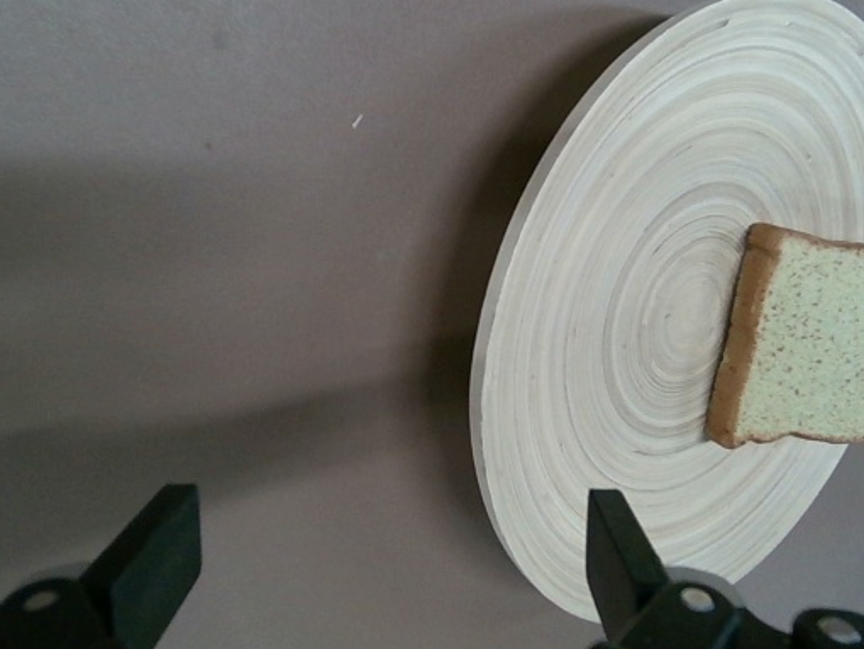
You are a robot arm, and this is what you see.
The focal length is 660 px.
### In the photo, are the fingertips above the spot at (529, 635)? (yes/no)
Yes.

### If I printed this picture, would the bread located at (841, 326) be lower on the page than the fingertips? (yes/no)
No.

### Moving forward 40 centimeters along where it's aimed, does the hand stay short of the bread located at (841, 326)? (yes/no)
No

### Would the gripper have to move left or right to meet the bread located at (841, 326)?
That's right.

